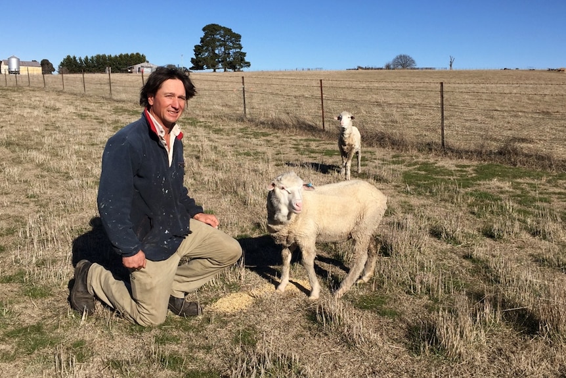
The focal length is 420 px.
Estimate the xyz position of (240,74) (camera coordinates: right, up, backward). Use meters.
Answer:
(-7.00, 18.88, -69.00)

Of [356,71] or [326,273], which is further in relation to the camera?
[356,71]

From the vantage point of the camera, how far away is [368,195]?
5086 millimetres

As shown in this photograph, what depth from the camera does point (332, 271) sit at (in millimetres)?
5492

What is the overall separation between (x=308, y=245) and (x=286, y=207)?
56 centimetres

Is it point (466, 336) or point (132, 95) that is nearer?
point (466, 336)

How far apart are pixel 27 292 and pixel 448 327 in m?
4.44

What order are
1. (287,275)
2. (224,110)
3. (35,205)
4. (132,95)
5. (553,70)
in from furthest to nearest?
(553,70) → (132,95) → (224,110) → (35,205) → (287,275)

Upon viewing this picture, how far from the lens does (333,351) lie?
3.77 metres

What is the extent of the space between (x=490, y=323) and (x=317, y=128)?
13.4 metres

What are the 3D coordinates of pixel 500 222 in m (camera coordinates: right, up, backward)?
(3.59, -0.55, -6.91)

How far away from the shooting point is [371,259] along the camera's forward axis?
17.2 ft

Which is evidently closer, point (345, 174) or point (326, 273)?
point (326, 273)

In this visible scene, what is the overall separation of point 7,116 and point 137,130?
61.5ft

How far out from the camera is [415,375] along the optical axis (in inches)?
136

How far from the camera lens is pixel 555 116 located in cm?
1966

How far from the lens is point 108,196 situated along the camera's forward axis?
3.39 meters

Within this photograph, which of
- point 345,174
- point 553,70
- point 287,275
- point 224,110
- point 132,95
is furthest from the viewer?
point 553,70

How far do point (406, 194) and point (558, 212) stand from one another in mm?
2687

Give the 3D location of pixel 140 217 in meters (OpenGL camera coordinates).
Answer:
(-1.29, -0.26, -3.79)

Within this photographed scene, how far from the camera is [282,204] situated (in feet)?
14.6

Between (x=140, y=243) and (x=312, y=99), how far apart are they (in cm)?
2576

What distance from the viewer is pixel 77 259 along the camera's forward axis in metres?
5.54
